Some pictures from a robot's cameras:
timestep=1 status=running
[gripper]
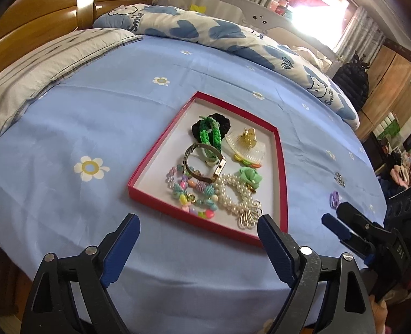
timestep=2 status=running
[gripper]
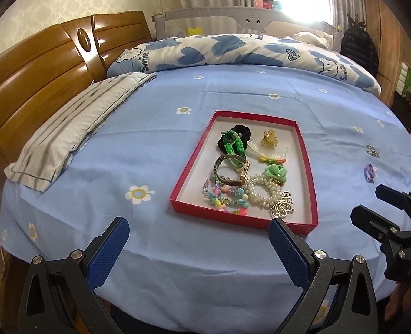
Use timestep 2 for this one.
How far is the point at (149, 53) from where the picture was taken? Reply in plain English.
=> It's 30.2 inches away.
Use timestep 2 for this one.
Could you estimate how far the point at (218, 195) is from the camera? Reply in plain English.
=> 9.8 inches or so.
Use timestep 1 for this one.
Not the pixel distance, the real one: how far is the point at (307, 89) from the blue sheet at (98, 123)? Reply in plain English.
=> About 42.4 inches apart.
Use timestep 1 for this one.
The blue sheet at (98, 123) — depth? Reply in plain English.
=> 9.5 inches, roughly.
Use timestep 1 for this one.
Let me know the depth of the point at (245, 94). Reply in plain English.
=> 19.0 inches or so.
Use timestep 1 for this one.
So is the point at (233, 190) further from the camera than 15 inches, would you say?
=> No
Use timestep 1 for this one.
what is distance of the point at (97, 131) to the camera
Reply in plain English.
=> It's about 9.1 inches away.
